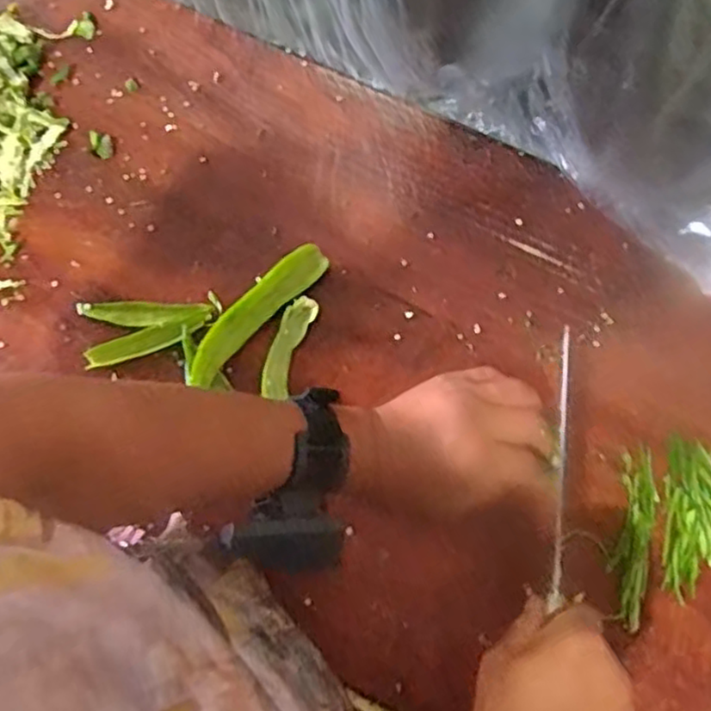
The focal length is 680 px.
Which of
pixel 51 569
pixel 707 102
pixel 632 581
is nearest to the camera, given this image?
pixel 51 569

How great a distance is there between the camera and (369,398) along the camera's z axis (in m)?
0.496

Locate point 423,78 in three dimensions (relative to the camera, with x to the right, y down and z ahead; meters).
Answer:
(0.048, -0.197, 0.463)

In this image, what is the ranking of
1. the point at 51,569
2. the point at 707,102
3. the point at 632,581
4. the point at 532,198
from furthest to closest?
the point at 532,198, the point at 632,581, the point at 707,102, the point at 51,569

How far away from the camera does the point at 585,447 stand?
48.4 cm

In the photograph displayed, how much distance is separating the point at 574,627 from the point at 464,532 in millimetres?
127

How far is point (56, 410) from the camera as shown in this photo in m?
0.337

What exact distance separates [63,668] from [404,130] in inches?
16.51

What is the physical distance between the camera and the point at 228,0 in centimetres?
53.4

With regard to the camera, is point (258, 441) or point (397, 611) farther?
point (397, 611)

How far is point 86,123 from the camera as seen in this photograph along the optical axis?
1.783 feet

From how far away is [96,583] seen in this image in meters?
0.261

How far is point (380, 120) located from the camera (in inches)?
20.84

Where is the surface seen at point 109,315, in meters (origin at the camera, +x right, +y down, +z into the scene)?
(-0.175, -0.032, 0.515)

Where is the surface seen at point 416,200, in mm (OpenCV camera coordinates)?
(47, -120, 517)

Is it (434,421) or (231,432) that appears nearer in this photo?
(231,432)

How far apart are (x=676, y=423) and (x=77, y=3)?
1.902 feet

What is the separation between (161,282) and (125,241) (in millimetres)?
44

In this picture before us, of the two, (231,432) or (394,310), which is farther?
(394,310)

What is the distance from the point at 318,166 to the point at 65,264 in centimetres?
20.0

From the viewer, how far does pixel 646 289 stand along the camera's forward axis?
1.594 feet

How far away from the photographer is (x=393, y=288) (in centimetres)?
51.0

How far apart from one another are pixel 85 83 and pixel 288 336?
0.269 meters
